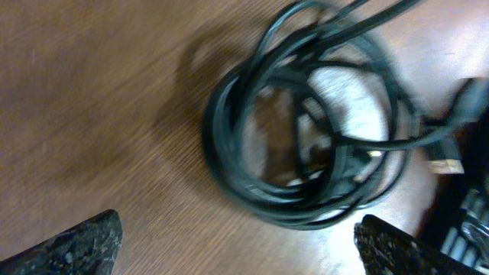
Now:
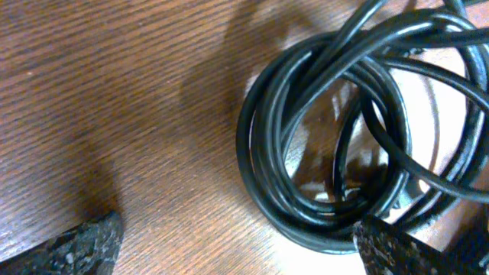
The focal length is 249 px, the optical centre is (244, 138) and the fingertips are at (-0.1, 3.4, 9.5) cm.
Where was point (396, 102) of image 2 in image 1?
[320, 94]
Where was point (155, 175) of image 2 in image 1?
[150, 198]
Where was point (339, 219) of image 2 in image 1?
[307, 195]
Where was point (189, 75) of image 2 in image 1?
[157, 116]
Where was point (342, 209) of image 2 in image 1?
[307, 186]
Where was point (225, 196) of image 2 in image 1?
[210, 202]
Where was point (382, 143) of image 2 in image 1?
[321, 127]
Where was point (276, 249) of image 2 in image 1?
[267, 236]
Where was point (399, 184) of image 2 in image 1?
[346, 155]
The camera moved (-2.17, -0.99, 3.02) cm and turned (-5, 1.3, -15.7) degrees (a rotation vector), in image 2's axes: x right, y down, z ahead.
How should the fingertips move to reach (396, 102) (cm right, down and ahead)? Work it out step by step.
Same point in image 1: (320, 94)
Lens distortion: small
With the camera's turn undone = (320, 94) rotated by (5, -1.3, 15.7) degrees = (327, 94)
Parallax in x = 327 - 396 = -69 px
Pixels from centre = 327 - 244 = 83 px
Depth = (focal length · move right - pixels from centre · move ahead) / parallax = (249 · (-2.17) - 83 · 3.02) / (-69) = (-540.33 - 250.66) / (-69) = -790.99 / (-69) = 11.5 cm
Right of the camera = (x - centre x) · depth / focal length = (396 - 244) · 11.5 / 249 = 7.0 cm
Down from the camera = (y - centre y) · depth / focal length = (102 - 138) · 11.5 / 249 = -1.7 cm
Offset = (right, down, depth) - fingertips = (7.0, -1.7, 11.5) - (-0.1, 3.4, 9.5) = (7.1, -5.1, 2.0) cm
Is that point where the fingertips would close? no
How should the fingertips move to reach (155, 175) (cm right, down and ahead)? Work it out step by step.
Same point in image 1: (150, 198)
Lens distortion: small
With the camera's turn undone = (150, 198) rotated by (5, -1.3, 15.7) degrees = (135, 148)
Parallax in y = 148 - 175 = -27 px
Pixels from centre = 148 - 138 = 10 px
Depth = (focal length · move down - pixels from centre · move ahead) / parallax = (249 · (-0.99) - 10 · 3.02) / (-27) = (-246.51 - 30.2) / (-27) = -276.71 / (-27) = 10.2 cm
Right of the camera = (x - centre x) · depth / focal length = (155 - 244) · 10.2 / 249 = -3.6 cm
Down from the camera = (y - centre y) · depth / focal length = (175 - 138) · 10.2 / 249 = 1.5 cm
Offset = (right, down, depth) - fingertips = (-3.6, 1.5, 10.2) - (-0.1, 3.4, 9.5) = (-3.5, -1.9, 0.7) cm
Is that point where the fingertips would close? maybe
